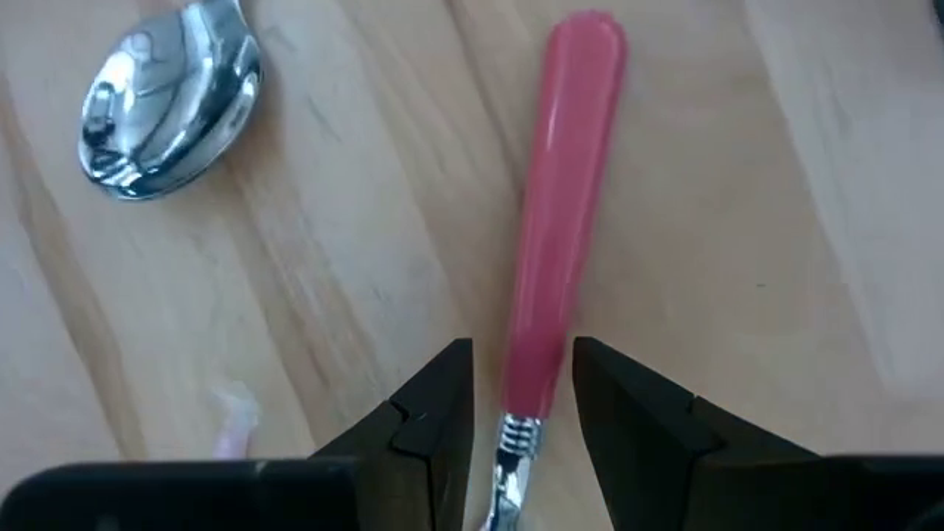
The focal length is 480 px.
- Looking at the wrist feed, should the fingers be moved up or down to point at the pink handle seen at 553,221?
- up
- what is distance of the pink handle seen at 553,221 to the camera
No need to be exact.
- 11 cm
